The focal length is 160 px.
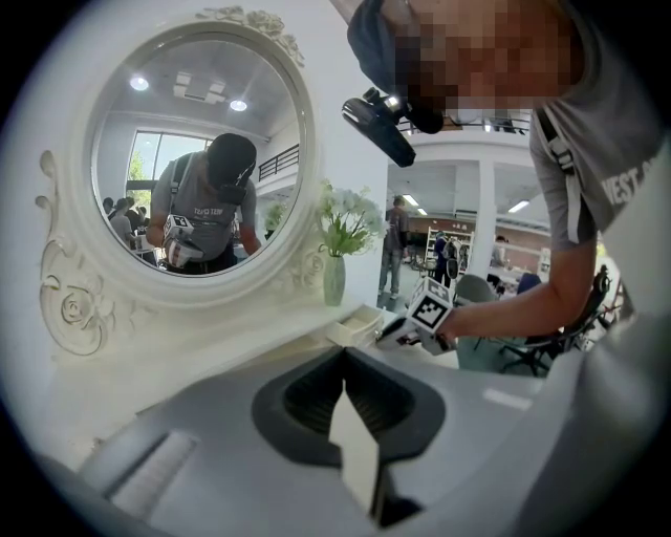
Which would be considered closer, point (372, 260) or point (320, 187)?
point (320, 187)

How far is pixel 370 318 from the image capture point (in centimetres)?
49.8

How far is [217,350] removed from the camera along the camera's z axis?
23.2 centimetres

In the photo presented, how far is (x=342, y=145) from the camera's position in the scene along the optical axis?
51.3 cm

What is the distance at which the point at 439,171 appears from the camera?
220.8 centimetres

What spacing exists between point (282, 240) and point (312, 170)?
0.24m

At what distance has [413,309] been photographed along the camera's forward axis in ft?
0.92

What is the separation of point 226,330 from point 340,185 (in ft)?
1.89

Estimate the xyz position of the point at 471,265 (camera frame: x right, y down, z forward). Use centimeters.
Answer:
(199.3, -8.9, 195.7)

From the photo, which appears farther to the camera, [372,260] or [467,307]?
[372,260]

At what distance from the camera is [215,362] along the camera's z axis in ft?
0.68

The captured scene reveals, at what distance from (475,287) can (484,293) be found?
0.368ft

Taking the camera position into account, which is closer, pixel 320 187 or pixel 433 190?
pixel 320 187

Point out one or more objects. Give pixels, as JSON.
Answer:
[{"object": "round white-framed mirror", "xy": [199, 168]}, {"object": "drawer", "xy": [355, 323]}]

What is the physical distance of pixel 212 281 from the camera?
0.27 metres

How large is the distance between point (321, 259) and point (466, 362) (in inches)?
77.63

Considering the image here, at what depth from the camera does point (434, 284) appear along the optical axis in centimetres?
29.8

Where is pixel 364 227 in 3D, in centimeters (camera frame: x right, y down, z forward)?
(6.8, -11.3, 38.8)
